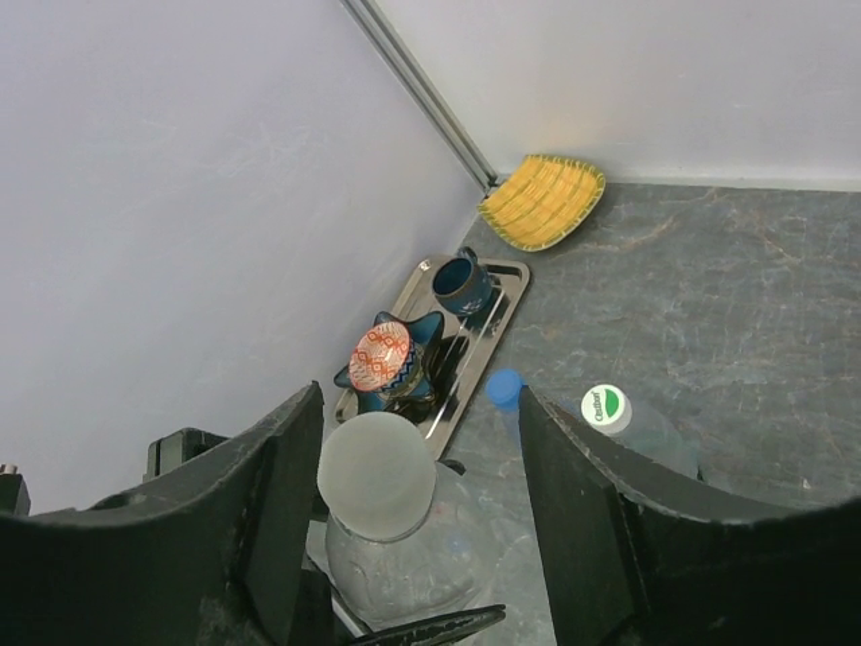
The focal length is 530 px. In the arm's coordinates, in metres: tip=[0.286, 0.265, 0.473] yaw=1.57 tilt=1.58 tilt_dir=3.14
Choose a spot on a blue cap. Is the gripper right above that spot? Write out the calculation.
Blue cap: at (503, 386)
Where the gripper would land: (735, 644)
Gap right in the picture ≈ -0.078 m
Gap up in the picture ≈ 0.163 m
Picture right, in the arm's axes = (cos(yaw), sin(yaw)) = (cos(1.57), sin(1.57)) = (0.001, 1.000)
Picture up, in the arm's axes = (-sin(yaw), cos(yaw)) = (-1.000, 0.001)
Move = gap right × picture right + gap up × picture up = -0.078 × (0.001, 1.000) + 0.163 × (-1.000, 0.001) = (-0.163, -0.078) m
Target = tip + move = (0.286, 0.265) + (-0.163, -0.078) = (0.123, 0.187) m
Length of the move = √((-0.163)² + (-0.078)²) = 0.181 m
Lined up (within 0.02 m)? 0.181 ≥ 0.02, so no
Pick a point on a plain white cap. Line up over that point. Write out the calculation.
Plain white cap: at (378, 470)
Where the gripper would land: (735, 644)
Gap right in the picture ≈ -0.015 m
Gap up in the picture ≈ -0.017 m, ignoring height (the point only appears above the landing spot because of the viewpoint)
Picture right, in the arm's axes = (cos(yaw), sin(yaw)) = (cos(1.57), sin(1.57)) = (0.001, 1.000)
Picture up, in the arm's axes = (-sin(yaw), cos(yaw)) = (-1.000, 0.001)
Move = gap right × picture right + gap up × picture up = -0.015 × (0.001, 1.000) + (-0.017) × (-1.000, 0.001) = (0.017, -0.015) m
Target = tip + move = (0.286, 0.265) + (0.017, -0.015) = (0.303, 0.250) m
Length of the move = √(0.017² + (-0.015)²) = 0.023 m
Lined up before the move (within 0.02 m)? 0.023 ≥ 0.02, so no
